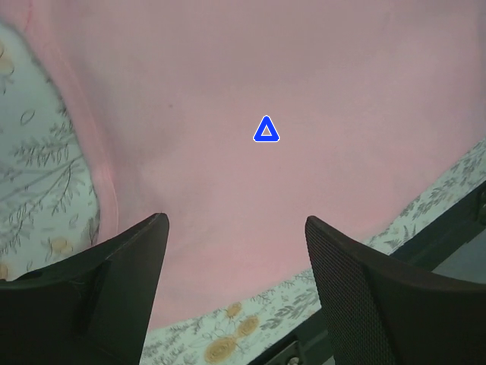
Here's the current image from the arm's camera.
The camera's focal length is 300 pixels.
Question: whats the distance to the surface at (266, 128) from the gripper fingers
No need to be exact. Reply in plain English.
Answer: About 6 inches straight-line.

